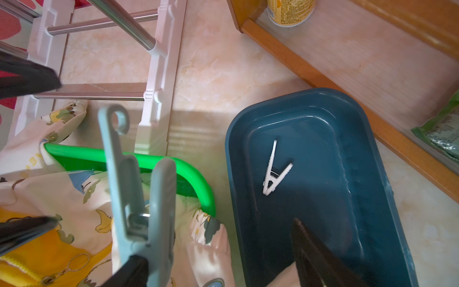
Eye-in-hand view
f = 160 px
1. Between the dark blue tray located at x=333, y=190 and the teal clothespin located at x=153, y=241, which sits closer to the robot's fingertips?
teal clothespin
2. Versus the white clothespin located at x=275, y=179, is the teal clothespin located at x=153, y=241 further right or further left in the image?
left
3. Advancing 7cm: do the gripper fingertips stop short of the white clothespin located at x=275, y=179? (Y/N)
Y
